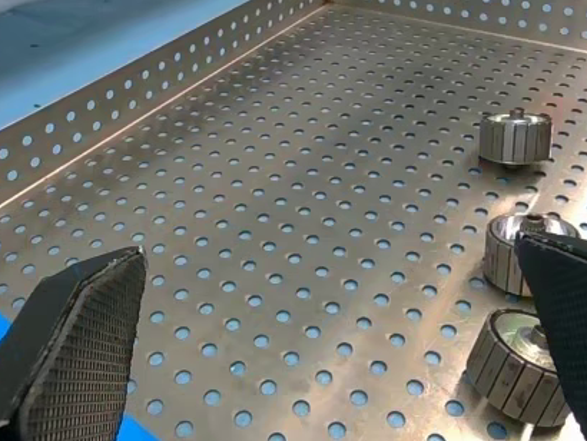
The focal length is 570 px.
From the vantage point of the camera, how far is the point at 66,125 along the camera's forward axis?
0.32 meters

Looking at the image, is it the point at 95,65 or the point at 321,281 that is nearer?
the point at 321,281

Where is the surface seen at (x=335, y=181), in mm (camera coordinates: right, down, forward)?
(23, -21, 300)

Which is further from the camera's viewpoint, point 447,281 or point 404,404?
point 447,281

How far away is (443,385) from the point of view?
0.687 ft

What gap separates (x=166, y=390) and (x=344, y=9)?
368 mm

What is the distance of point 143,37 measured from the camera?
0.43 m

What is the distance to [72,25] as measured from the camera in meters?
0.45

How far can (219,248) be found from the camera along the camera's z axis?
264 millimetres

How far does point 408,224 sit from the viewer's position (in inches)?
10.72

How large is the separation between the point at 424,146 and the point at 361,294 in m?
0.12

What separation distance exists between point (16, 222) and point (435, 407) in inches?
8.51

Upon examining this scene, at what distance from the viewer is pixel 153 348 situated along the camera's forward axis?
223 mm

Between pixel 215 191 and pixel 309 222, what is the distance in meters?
0.06

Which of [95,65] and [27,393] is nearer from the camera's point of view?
[27,393]

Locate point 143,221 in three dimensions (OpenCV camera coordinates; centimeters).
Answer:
(-7.5, 0.0, 27.9)

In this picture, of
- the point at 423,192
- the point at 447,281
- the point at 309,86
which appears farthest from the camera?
the point at 309,86

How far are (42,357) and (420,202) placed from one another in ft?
0.78

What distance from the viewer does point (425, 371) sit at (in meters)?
0.21

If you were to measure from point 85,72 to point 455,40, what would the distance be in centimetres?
27.6

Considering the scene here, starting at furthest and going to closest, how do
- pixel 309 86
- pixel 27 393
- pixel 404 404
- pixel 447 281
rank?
pixel 309 86, pixel 447 281, pixel 404 404, pixel 27 393

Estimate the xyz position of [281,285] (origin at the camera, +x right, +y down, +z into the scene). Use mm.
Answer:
(-5, 28, 246)

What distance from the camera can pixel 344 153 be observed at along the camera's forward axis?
1.031ft
